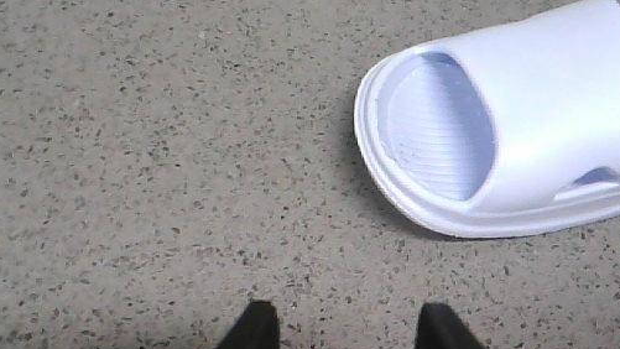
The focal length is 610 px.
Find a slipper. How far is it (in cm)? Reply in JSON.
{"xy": [567, 116], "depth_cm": 24.0}
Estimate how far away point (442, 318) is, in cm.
10.9
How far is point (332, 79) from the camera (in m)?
0.285
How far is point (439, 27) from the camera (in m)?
0.317
